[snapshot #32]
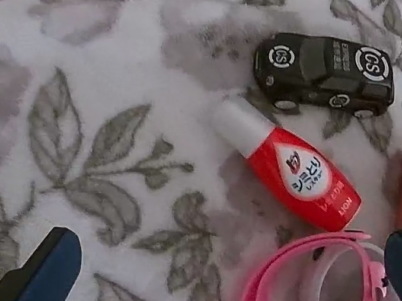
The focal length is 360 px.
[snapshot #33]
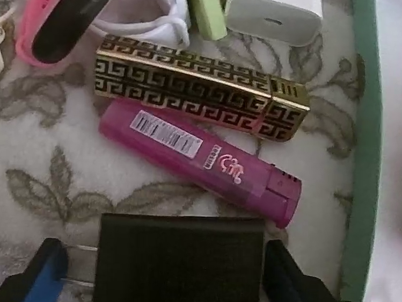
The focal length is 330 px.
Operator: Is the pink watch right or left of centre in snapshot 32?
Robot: right
